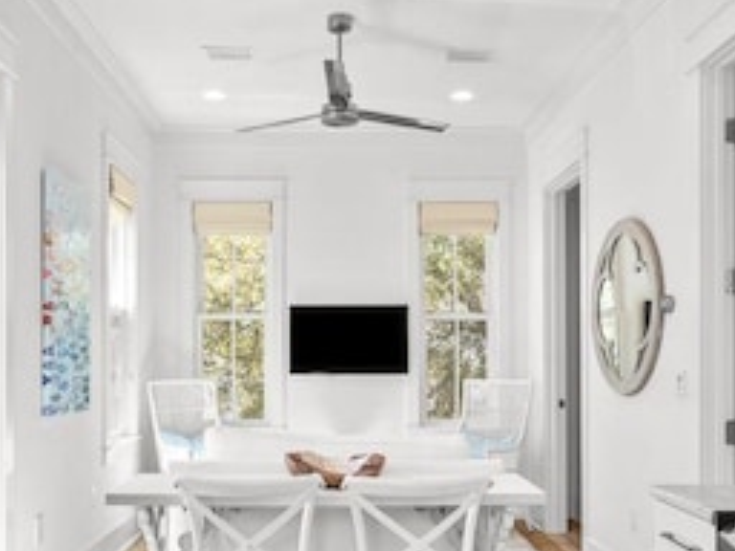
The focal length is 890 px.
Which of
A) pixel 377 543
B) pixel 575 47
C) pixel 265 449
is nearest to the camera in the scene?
pixel 377 543

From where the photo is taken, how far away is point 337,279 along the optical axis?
6.65 m

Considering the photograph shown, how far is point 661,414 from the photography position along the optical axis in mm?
3946

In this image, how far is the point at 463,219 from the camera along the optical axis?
6686 mm

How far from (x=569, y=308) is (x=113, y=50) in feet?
11.5

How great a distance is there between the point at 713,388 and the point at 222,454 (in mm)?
3521

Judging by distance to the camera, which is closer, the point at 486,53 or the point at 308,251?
the point at 486,53

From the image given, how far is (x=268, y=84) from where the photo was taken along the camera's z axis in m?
5.57

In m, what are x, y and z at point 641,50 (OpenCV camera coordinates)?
(1.29, -1.05, 4.36)

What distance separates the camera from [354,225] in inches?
263

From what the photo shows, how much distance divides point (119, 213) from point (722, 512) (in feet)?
14.5

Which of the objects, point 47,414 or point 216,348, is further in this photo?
point 216,348

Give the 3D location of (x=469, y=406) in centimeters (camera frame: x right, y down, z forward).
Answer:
(71, 94, 620)

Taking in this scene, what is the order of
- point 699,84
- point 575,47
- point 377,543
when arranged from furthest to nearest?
point 575,47 → point 699,84 → point 377,543

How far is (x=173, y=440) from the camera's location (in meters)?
5.99

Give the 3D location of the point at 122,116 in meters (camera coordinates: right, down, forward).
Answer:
(-1.55, -0.98, 5.64)

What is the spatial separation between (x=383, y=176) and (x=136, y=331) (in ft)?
7.07

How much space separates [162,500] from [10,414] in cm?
98

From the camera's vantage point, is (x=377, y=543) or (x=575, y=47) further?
(x=575, y=47)

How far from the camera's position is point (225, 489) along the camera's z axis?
8.71 feet

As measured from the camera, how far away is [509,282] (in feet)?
21.9

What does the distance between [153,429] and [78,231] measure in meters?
2.17

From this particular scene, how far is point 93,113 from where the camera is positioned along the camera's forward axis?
498cm
